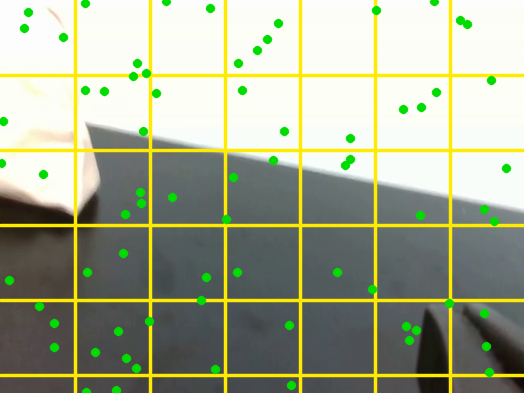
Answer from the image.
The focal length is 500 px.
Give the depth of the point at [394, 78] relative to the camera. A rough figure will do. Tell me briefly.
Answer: 54 centimeters from the camera.
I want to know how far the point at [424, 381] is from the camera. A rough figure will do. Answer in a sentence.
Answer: The camera is 11 centimeters from the point at [424, 381].
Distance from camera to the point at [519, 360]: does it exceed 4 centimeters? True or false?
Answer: true
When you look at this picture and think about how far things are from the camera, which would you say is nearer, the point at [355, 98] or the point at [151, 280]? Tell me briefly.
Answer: The point at [151, 280], it seems.
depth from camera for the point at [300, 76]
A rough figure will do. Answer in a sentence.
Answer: That's 55 centimeters.
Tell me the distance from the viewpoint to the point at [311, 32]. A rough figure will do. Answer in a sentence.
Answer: It's about 53 centimeters away.
